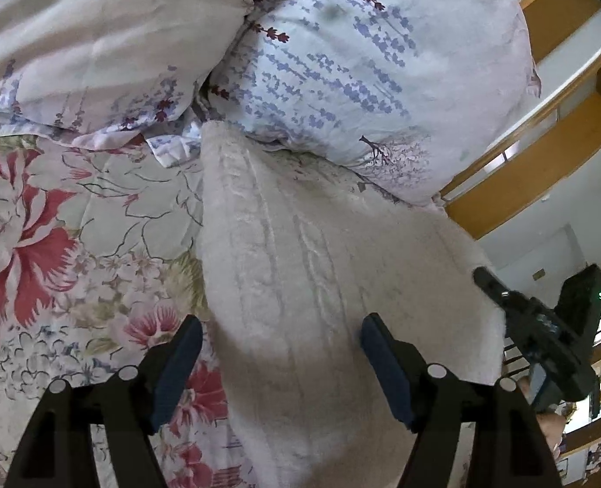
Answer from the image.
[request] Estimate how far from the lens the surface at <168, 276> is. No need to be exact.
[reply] 13 cm
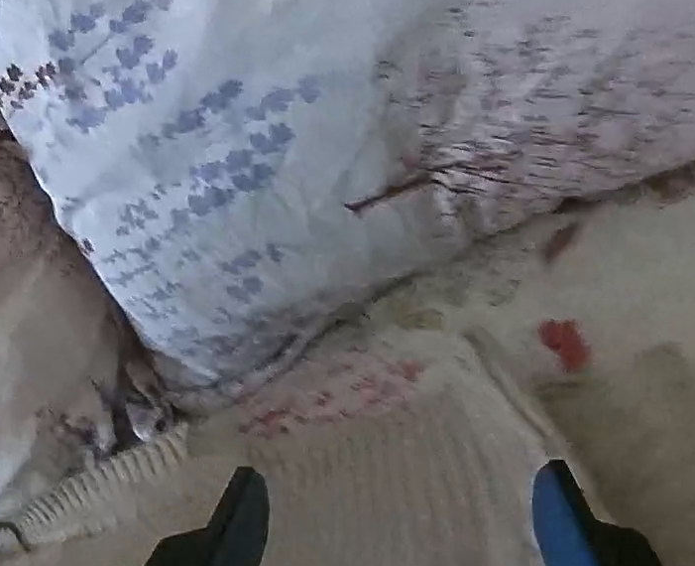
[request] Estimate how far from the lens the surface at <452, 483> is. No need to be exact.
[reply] 20 cm
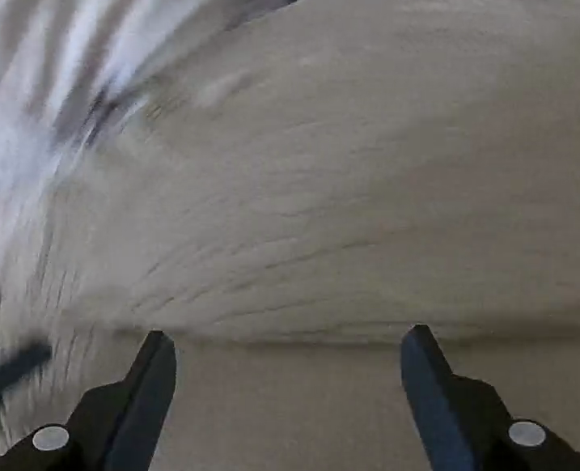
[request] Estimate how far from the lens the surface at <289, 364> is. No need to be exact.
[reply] 17 cm
